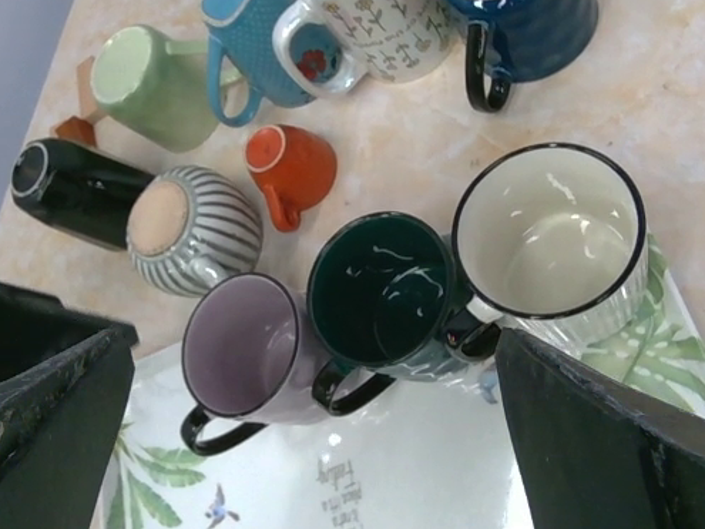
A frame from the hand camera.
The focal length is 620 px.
[request] Suppose the image is mirrored so that its left and right trade places. Is the green mug at <145, 74> then on the left or right side?
[reply] right
[request] If the green mug at <145, 74> and the orange cup at <289, 153> swapped places, on which side of the orange cup at <289, 153> would the green mug at <145, 74> then be in the image, right or left?
[reply] right
